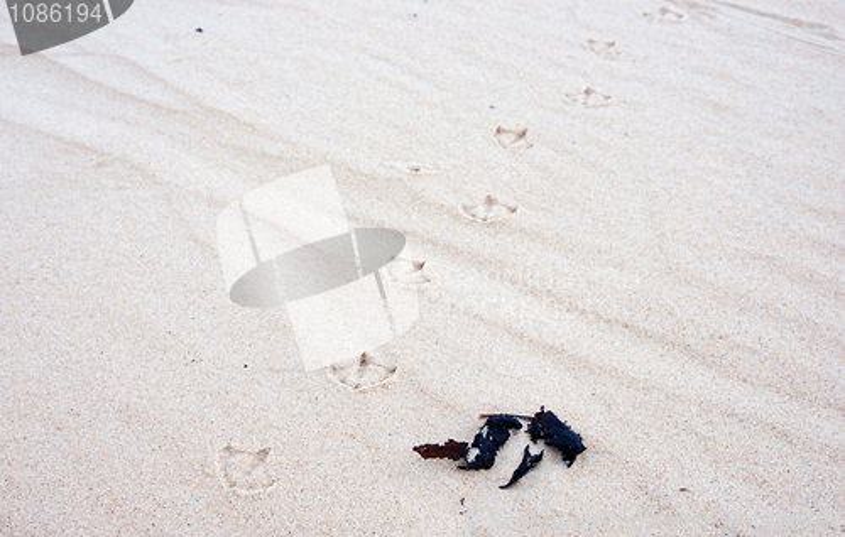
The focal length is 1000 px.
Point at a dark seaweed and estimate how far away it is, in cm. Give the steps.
Location: (490, 441)
Edge pixels: (468, 468), (509, 416)
Size in pixels = sqrt((509 - 468)**2 + (468 - 416)**2) = 66 px
True size ~ 7.0 cm
Distance from the camera = focal length * true size / size in pixels = 1000 * 7.0 / 66 = 106.1 cm
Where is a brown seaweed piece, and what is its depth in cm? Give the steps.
Location: (556, 434)
Edge pixels: (533, 417), (580, 453)
Size in pixels = sqrt((580 - 533)**2 + (453 - 417)**2) = 59 px
True size ~ 6.3 cm
Distance from the camera = focal length * true size / size in pixels = 1000 * 6.3 / 59 = 106.8 cm
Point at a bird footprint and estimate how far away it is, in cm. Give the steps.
Location: (360, 374)
Edge pixels: (327, 374), (394, 372)
Size in pixels = sqrt((394 - 327)**2 + (374 - 372)**2) = 67 px
True size ~ 7.8 cm
Distance from the camera = focal length * true size / size in pixels = 1000 * 7.8 / 67 = 116.4 cm
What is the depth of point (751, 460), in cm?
106.8
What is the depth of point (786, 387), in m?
1.145
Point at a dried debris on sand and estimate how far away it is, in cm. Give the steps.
Location: (502, 434)
Edge pixels: (416, 451), (578, 434)
Size in pixels = sqrt((578 - 416)**2 + (451 - 434)**2) = 163 px
True size ~ 17.4 cm
Distance from the camera = focal length * true size / size in pixels = 1000 * 17.4 / 163 = 106.7 cm
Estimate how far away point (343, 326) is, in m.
1.204
